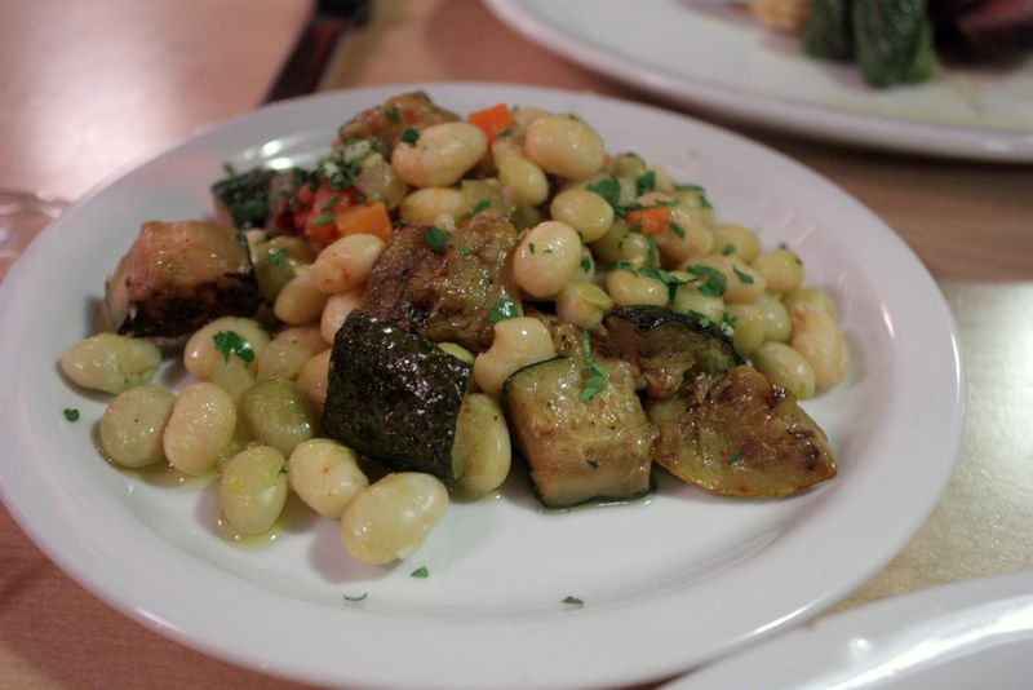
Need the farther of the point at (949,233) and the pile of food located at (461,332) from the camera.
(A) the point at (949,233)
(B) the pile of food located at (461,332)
(A)
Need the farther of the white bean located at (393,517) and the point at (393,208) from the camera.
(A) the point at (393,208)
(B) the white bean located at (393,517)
(A)
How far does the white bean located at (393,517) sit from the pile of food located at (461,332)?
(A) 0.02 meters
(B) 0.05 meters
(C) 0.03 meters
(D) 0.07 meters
(B)
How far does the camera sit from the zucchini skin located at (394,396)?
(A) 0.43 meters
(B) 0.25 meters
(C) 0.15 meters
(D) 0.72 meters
(B)
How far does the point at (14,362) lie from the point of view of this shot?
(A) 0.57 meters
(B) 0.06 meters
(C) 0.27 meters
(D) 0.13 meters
(C)
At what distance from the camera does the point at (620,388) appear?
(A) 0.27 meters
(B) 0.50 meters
(A)
